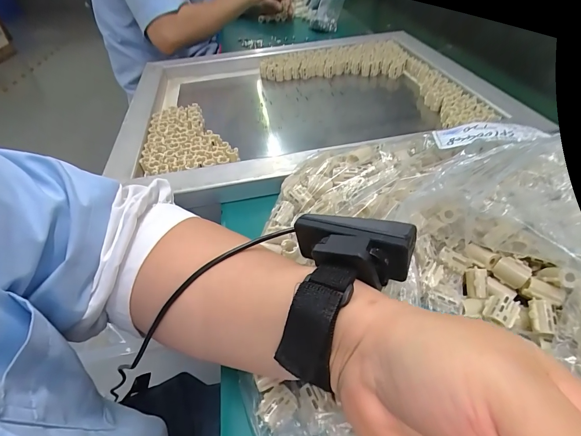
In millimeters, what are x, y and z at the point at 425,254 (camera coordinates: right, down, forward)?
(107, 29, 251)

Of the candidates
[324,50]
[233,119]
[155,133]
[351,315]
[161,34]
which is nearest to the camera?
[351,315]

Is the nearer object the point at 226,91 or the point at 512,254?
the point at 512,254

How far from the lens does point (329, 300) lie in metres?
0.15

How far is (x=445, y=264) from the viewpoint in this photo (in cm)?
23.8

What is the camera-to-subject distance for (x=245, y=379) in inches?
8.15

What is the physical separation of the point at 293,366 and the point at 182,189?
22.3cm

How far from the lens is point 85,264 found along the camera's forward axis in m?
0.21

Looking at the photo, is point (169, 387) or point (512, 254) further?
point (169, 387)

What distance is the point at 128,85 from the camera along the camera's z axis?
31.30 inches

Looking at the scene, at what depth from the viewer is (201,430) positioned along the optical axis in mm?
381

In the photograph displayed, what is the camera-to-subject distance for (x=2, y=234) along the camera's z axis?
174 millimetres

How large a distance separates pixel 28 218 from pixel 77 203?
0.03 m

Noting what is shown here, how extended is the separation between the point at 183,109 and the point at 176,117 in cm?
1.8

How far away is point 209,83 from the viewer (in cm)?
59.9

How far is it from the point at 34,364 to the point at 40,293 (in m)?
0.04

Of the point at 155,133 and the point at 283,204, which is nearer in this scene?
the point at 283,204

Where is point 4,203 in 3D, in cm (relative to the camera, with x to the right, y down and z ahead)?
(-15.9, -0.8, 17.6)

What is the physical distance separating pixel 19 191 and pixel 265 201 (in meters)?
0.21

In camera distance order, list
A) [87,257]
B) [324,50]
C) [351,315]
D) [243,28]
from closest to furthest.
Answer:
[351,315] < [87,257] < [324,50] < [243,28]

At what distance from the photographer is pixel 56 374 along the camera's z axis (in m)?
0.19

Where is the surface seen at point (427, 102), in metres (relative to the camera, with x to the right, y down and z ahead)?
(0.197, -0.166, 0.455)

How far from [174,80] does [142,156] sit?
31.2cm
